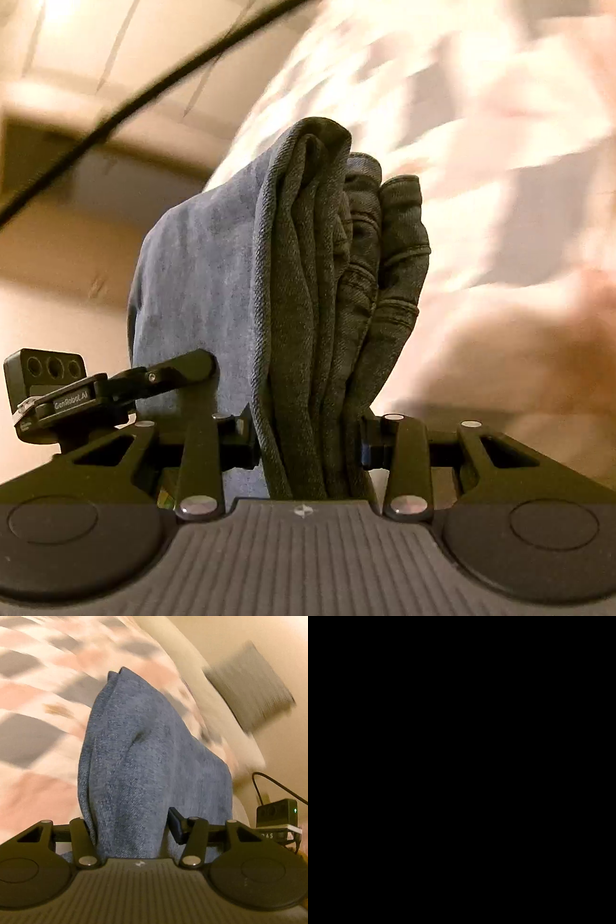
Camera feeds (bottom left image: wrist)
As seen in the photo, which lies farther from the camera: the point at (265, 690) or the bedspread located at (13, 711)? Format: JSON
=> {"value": "point at (265, 690)"}
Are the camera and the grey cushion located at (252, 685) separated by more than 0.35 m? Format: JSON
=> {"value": true}
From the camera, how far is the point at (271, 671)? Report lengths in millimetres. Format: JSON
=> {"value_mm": 738}
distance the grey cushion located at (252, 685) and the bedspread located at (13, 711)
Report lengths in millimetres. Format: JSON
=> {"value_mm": 1076}
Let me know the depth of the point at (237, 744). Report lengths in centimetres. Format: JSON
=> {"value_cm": 87.3}
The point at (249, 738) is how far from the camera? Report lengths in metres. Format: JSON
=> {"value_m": 0.900}
